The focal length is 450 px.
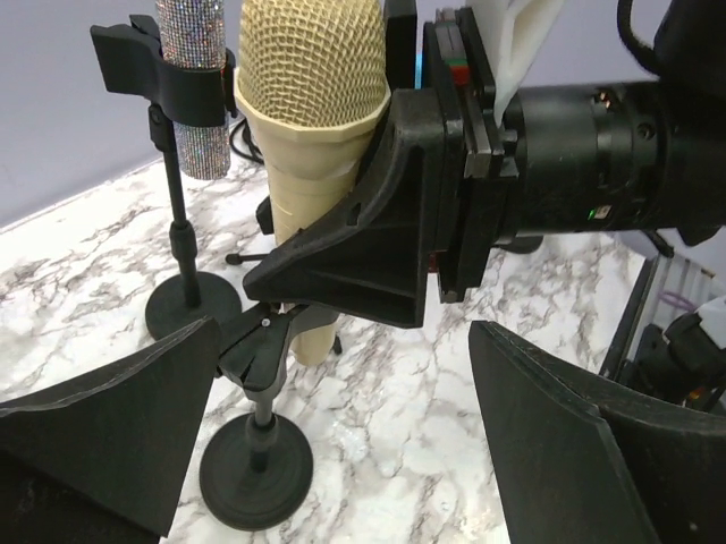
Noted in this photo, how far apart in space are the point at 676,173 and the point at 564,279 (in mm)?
599

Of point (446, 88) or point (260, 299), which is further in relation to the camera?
point (260, 299)

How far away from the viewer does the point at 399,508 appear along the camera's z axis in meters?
0.448

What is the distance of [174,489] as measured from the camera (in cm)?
11.3

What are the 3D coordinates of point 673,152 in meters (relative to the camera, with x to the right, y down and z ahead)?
(0.101, -0.041, 0.144)

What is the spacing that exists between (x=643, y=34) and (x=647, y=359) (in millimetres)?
470

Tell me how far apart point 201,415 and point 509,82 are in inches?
5.16

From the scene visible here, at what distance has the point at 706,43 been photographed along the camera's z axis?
0.124 metres

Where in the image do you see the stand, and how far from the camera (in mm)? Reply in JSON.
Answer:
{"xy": [258, 469], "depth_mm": 426}

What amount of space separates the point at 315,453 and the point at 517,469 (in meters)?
0.396

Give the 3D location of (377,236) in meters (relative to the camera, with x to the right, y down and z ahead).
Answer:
(0.004, -0.015, 0.164)

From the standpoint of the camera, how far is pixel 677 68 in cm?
13.4

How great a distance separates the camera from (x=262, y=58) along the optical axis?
125mm

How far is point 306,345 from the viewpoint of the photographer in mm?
264

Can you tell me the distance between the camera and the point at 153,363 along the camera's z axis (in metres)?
0.103

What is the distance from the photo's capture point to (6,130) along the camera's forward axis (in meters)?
0.511

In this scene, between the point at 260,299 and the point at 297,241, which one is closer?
the point at 297,241

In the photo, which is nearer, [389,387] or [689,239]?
[689,239]
